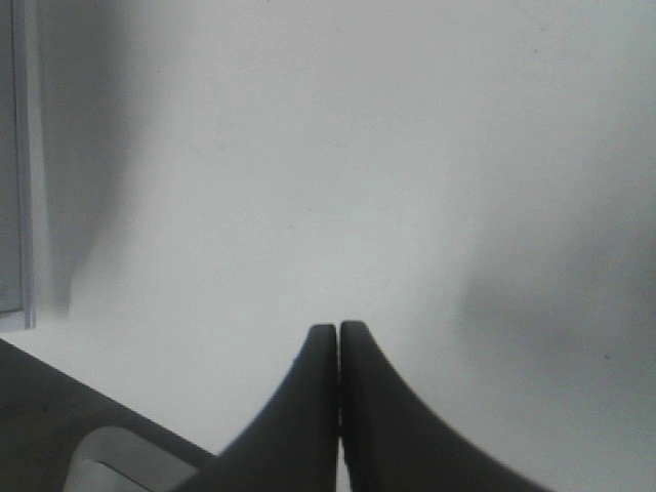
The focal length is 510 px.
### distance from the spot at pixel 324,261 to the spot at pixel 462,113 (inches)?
~3 inches.

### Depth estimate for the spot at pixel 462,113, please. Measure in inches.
~8 inches.

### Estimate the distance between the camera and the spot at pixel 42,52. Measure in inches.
~11 inches.

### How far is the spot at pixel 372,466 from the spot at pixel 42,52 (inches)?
~12 inches.

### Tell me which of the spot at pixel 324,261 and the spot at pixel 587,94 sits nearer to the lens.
The spot at pixel 587,94.

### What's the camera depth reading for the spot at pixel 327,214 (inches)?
~8 inches.

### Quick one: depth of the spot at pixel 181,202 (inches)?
~10 inches.

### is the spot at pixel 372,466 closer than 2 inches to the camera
No.

